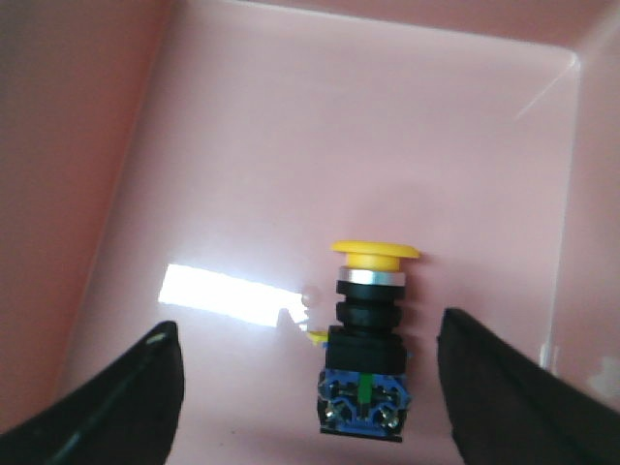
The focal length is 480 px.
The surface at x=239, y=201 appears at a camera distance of 0.236m.
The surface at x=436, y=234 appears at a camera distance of 0.229m.
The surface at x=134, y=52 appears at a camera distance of 0.238m.
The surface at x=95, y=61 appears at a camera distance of 0.210m.
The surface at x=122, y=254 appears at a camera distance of 0.234m.
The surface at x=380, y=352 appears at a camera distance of 0.192m.
